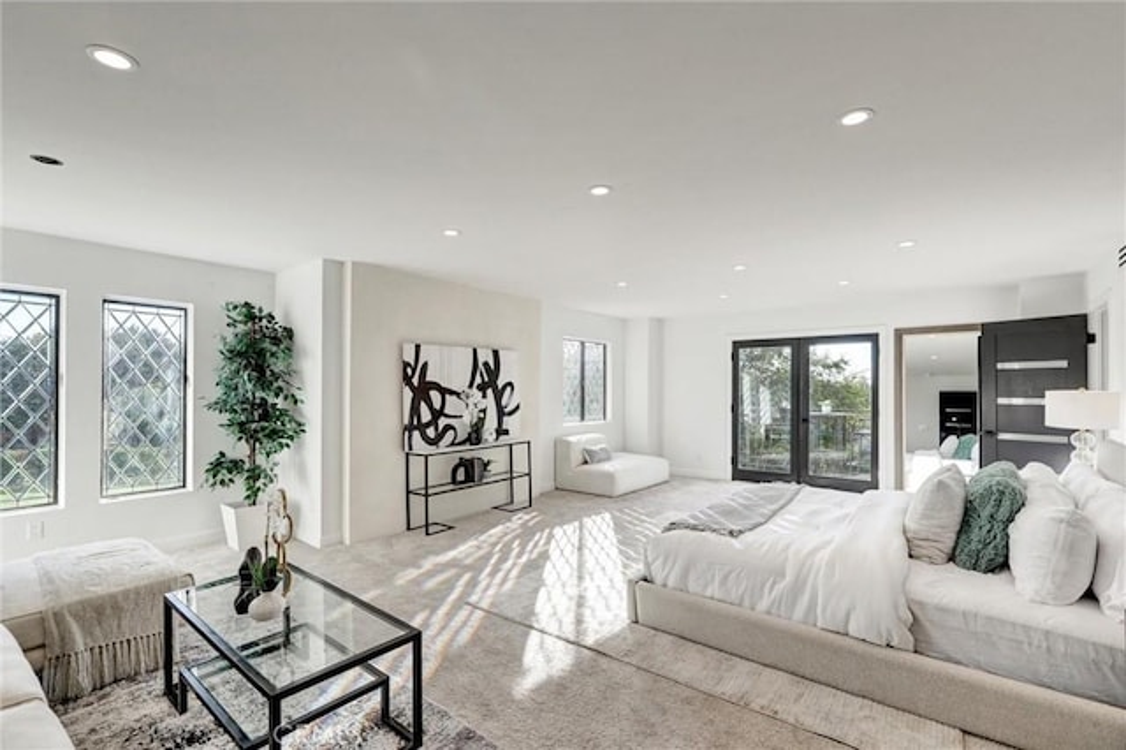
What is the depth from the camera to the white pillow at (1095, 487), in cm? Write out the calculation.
Edges: (1064, 468), (1121, 502)
Physical size across the view: about 32.3 cm
Apparent size = sqrt((1121 - 1064)^2 + (502 - 468)^2) = 66 px
Focal length: about 520 px
Depth = focal length * physical size / apparent size = 520 * 32.3 / 66 = 254.5 cm
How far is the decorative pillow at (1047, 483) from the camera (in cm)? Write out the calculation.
Edges: (1026, 501), (1075, 501)
Physical size across the view: about 23.7 cm
Apparent size = 1075 - 1026 = 49 px
Depth = focal length * physical size / apparent size = 520 * 23.7 / 49 = 251.5 cm
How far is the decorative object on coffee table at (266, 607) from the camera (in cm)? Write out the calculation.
Edges: (247, 612), (286, 601)
Physical size across the view: about 16.9 cm
Apparent size = sqrt((286 - 247)^2 + (612 - 601)^2) = 41 px
Depth = focal length * physical size / apparent size = 520 * 16.9 / 41 = 214.3 cm
